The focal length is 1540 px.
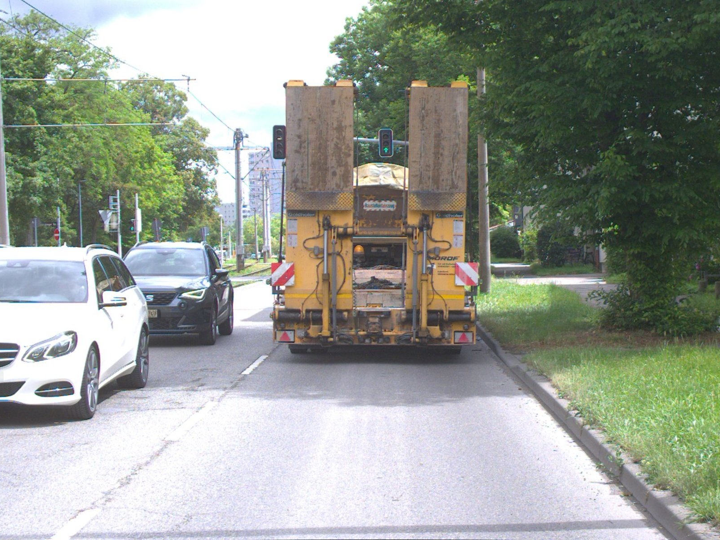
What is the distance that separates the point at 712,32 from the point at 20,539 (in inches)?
450

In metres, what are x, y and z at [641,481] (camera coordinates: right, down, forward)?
(1.69, 1.26, 9.24)

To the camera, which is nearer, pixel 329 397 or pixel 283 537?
pixel 283 537

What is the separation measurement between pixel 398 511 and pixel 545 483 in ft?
4.88

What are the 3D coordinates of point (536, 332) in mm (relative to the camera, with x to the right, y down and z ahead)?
(2665, 935, 23328)

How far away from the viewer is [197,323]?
2248 centimetres

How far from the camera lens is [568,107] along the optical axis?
21542 mm

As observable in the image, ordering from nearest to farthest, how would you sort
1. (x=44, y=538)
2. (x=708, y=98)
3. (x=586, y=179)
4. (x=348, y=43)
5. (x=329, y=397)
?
(x=44, y=538)
(x=329, y=397)
(x=708, y=98)
(x=586, y=179)
(x=348, y=43)

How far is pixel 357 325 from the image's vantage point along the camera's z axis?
61.5ft

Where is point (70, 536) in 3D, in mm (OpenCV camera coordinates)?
(-1511, 1384, 8075)

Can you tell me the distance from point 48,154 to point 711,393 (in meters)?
55.4

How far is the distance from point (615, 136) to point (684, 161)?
96 centimetres

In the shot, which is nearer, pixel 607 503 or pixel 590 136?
pixel 607 503

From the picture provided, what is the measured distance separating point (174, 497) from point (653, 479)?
287cm

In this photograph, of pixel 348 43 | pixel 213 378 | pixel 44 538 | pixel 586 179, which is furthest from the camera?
pixel 348 43

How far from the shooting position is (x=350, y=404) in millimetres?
14794

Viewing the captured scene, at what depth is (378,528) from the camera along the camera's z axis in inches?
327

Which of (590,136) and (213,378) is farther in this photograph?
(590,136)

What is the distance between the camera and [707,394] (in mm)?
11940

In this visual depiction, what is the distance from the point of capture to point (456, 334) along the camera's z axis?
61.5 feet

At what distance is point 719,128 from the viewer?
1918 centimetres

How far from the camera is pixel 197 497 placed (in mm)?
9356

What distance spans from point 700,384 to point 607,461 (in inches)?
121
